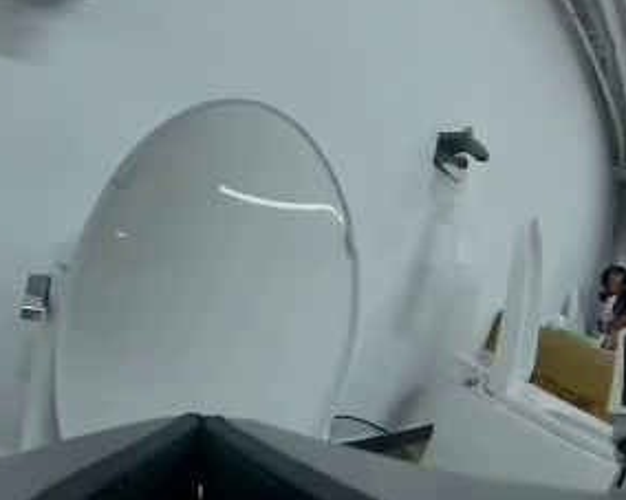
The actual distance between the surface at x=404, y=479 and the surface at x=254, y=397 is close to 12.7 inches.
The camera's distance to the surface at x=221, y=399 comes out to 13.1 inches.
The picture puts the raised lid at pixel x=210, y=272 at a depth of 12.5 inches.
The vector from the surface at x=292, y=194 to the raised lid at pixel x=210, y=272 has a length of 5.3 inches.
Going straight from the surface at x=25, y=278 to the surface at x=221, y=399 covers 15.3 inches.
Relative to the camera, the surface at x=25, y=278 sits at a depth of 15.7 inches.
